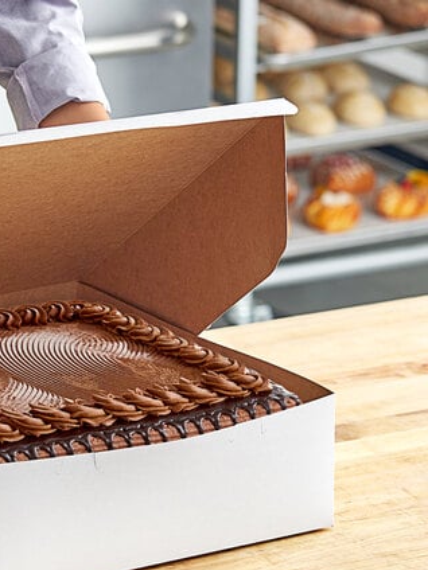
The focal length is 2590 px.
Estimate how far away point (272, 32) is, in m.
5.549
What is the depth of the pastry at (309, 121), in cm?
574.6
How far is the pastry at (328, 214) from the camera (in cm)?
589.7
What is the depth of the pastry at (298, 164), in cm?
620.3
